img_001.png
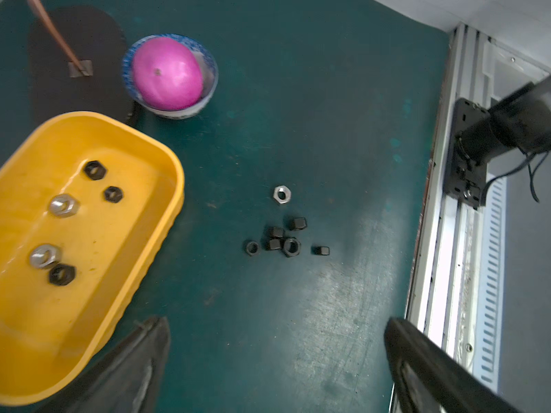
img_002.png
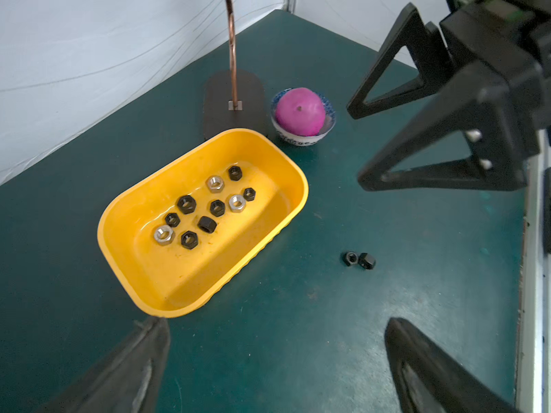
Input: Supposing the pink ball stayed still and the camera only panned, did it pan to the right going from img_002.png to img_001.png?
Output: yes
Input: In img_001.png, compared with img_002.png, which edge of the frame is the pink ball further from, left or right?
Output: right
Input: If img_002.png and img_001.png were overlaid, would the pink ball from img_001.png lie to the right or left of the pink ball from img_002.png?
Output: left
